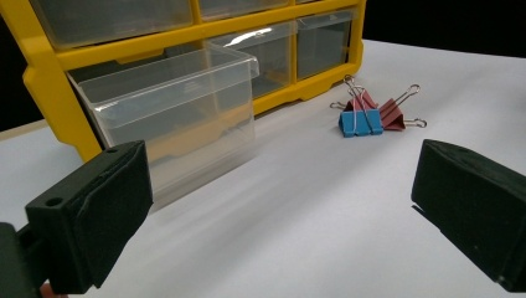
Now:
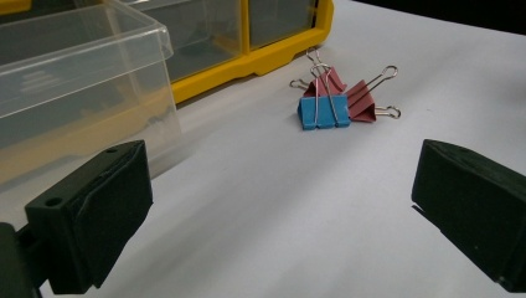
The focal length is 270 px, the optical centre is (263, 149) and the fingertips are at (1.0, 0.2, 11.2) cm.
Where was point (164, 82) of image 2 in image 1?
[246, 98]
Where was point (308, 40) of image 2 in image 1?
[342, 72]
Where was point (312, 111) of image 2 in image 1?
[351, 121]
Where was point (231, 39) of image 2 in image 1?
[281, 73]
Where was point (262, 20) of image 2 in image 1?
[304, 58]
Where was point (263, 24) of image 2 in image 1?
[305, 61]
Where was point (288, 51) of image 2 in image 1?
[327, 81]
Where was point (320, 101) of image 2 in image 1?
[357, 114]
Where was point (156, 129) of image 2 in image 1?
[233, 136]
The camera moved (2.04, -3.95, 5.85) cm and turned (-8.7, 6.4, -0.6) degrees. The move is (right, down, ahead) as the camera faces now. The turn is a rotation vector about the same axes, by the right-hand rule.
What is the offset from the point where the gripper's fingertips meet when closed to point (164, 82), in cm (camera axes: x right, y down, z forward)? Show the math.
Same point in image 1: (246, 98)
Lens distortion: small
With the camera's turn undone = (246, 98) rotated by (8.7, -6.4, 0.6) degrees = (215, 53)
Shift in x = 215 - 164 = 51 px
Pixels from centre = 215 - 263 = -48 px
Depth = (focal length × move right - pixels from centre × move ahead) / shift = (270 × 2.04 - (-48) × 5.85) / 51 = (550.8 - (-280.8)) / 51 = 831.6 / 51 = 16.3 cm
Right of the camera = (x - centre x) × depth / focal length = (164 - 263) × 16.3 / 270 = -6.0 cm
Down from the camera = (y - centre y) × depth / focal length = (82 - 149) × 16.3 / 270 = -4.0 cm
Offset = (right, down, depth) - fingertips = (-6.0, -4.0, 16.3) - (1.0, 0.2, 11.2) = (-7.0, -4.2, 5.1) cm
If I closed now, would that point be between the fingertips? no
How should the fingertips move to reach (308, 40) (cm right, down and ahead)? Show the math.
Same point in image 1: (342, 72)
Lens distortion: small
With the camera's turn undone = (342, 72) rotated by (8.7, -6.4, 0.6) degrees = (315, 29)
Shift in y = 29 - 40 = -11 px
Pixels from centre = 29 - 149 = -120 px
Depth = (focal length × move down - pixels from centre × move ahead) / shift = (270 × (-3.95) - (-120) × 5.85) / (-11) = (-1066.5 - (-702)) / (-11) = -364.5 / (-11) = 33.1 cm
Right of the camera = (x - centre x) × depth / focal length = (308 - 263) × 33.1 / 270 = 5.5 cm
Down from the camera = (y - centre y) × depth / focal length = (40 - 149) × 33.1 / 270 = -13.4 cm
Offset = (right, down, depth) - fingertips = (5.5, -13.4, 33.1) - (1.0, 0.2, 11.2) = (4.5, -13.6, 21.9) cm
If I closed now, would that point be between the fingertips? no
